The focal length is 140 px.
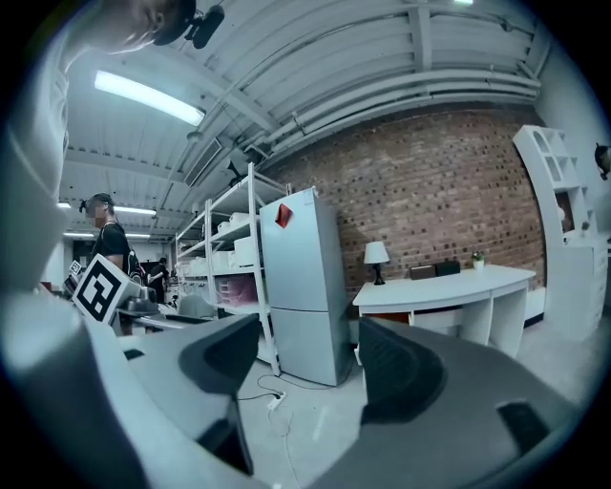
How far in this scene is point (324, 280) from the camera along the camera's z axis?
892 mm

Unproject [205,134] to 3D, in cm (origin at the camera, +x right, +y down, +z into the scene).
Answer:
(-145.6, -157.7, 150.2)

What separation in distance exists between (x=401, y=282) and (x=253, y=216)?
1357 mm

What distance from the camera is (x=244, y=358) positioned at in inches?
2.68

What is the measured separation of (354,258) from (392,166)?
1005 millimetres

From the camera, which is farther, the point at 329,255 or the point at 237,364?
the point at 329,255

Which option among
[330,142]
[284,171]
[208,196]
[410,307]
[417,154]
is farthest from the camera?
[208,196]

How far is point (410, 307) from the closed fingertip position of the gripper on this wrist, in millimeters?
878

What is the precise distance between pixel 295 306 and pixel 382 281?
0.740 metres

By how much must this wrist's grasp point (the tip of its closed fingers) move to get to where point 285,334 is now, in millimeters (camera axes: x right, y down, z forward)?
(-165, 656, 915)

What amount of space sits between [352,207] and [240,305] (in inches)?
62.08

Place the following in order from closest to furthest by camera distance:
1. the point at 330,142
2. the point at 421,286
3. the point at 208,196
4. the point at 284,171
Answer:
the point at 421,286, the point at 330,142, the point at 284,171, the point at 208,196

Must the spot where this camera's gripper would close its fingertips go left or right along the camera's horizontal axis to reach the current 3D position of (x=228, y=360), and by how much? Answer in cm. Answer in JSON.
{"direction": "left", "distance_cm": 3.3}

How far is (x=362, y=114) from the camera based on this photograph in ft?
3.922

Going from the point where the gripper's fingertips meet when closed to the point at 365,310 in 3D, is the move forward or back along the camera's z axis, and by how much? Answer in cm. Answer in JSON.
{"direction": "forward", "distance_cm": 70.9}

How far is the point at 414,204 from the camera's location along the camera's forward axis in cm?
112.2

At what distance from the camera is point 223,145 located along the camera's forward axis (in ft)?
5.059

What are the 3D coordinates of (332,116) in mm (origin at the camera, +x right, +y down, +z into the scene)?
(273, -1400, 1267)

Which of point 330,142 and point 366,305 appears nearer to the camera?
point 366,305

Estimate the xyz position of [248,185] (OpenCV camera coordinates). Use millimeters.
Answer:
(-540, -538, 1212)

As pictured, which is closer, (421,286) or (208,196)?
(421,286)

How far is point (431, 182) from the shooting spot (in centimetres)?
104.1

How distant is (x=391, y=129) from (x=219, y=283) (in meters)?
2.651

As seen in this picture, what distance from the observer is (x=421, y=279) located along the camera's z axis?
0.978 m

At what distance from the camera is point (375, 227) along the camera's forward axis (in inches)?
51.05

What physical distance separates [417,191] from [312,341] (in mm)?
1551

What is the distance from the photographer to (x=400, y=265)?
46.25 inches
